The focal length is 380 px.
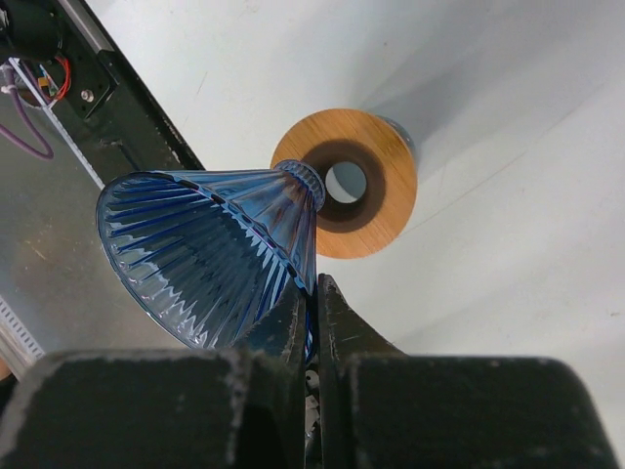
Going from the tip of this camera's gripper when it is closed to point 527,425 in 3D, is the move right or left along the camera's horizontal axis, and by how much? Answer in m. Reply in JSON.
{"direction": "right", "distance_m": 0.018}

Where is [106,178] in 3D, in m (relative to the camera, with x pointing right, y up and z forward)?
(-0.273, 0.076, 0.492)

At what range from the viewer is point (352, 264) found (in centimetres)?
42.3

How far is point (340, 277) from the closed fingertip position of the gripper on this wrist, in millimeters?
286

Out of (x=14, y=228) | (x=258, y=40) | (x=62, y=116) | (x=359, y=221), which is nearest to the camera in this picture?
(x=359, y=221)

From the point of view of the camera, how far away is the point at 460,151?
1.160ft

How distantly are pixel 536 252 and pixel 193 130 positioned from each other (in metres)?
0.38

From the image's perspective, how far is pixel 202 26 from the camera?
0.40 m

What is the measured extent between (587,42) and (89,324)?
710mm

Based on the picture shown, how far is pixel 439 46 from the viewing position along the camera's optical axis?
13.13 inches

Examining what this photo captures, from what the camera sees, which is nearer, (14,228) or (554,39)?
(554,39)

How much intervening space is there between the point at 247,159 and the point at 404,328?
25.7 centimetres

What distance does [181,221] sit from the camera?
0.545 feet

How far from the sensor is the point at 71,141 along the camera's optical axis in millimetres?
495

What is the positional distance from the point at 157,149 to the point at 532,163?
404 millimetres

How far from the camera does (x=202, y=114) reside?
0.43 metres

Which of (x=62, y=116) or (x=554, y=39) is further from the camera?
(x=62, y=116)

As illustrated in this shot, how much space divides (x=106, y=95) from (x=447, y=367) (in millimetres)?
526

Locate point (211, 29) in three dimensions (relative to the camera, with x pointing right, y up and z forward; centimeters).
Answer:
(-11.0, 21.6, 39.4)

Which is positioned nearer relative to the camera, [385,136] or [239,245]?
[239,245]

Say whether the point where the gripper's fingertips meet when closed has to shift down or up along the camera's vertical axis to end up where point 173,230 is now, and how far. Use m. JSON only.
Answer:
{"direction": "up", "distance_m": 0.020}

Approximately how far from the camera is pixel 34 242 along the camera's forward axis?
0.58m

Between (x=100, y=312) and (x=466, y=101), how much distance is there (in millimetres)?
575

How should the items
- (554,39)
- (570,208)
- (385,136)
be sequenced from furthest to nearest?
(570,208), (554,39), (385,136)

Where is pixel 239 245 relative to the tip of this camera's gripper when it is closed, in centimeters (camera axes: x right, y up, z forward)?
(-3.6, 1.3, 3.4)

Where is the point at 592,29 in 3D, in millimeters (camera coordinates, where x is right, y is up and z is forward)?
(217, 163, 297)

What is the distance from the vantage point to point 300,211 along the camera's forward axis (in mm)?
155
